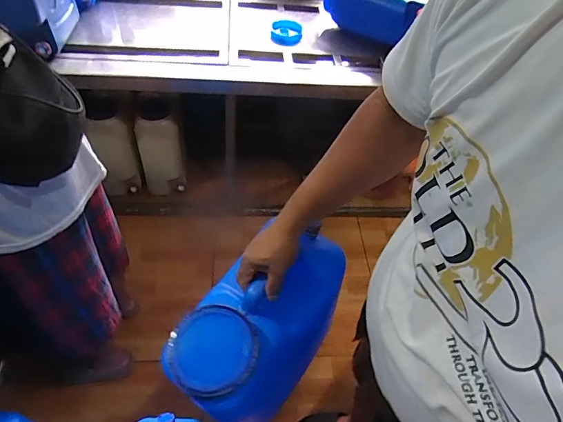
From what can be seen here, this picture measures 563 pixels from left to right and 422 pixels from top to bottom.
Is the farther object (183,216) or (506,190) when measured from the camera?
(183,216)

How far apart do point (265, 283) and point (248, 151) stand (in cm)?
129.7

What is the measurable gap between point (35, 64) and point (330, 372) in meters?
1.162

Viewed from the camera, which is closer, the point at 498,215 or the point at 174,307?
the point at 498,215

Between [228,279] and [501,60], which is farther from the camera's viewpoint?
[228,279]

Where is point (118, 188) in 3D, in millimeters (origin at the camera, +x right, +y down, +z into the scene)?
(-684, -94, 1663)

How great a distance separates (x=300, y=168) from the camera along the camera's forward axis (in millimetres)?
2004

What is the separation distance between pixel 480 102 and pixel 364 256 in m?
1.440

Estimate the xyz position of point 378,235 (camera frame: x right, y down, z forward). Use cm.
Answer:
(41.5, 10.5, 170.0)

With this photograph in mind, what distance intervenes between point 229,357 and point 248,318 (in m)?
0.065

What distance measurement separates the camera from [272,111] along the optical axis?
69.42 inches

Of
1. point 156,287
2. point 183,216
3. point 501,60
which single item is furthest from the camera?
point 183,216

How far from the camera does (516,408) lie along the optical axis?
0.750 feet

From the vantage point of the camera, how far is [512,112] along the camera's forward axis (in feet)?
0.746

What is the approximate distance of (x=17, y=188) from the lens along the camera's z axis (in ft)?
2.190

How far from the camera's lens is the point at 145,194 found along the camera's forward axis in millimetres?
1734

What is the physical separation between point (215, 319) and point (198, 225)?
1.205 m

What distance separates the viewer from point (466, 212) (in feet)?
0.894

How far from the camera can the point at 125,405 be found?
1.185 m

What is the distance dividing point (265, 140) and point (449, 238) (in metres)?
1.601

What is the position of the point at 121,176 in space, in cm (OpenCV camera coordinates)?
(-64.4, -14.0, 159.9)

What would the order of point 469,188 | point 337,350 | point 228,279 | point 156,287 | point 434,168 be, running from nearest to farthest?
point 469,188, point 434,168, point 228,279, point 337,350, point 156,287

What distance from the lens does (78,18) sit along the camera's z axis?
4.658 feet
